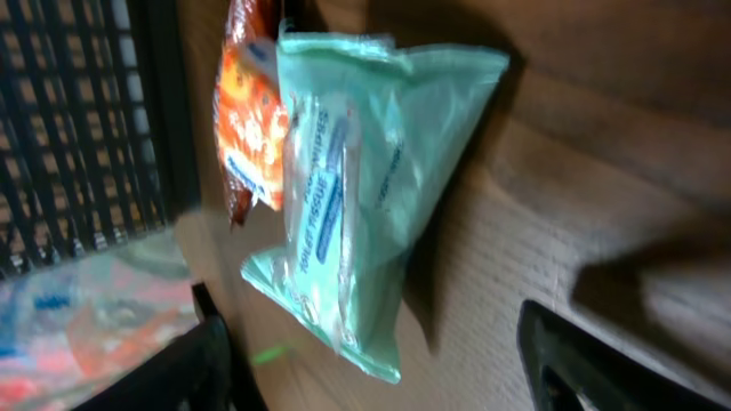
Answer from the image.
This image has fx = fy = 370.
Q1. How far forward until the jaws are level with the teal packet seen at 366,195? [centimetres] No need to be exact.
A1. about 3 centimetres

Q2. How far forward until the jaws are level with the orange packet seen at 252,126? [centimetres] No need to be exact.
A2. about 10 centimetres

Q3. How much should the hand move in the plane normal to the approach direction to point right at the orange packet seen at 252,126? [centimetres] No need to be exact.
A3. 5 centimetres to the left, 3 centimetres up

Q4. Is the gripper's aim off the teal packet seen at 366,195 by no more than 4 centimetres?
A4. yes

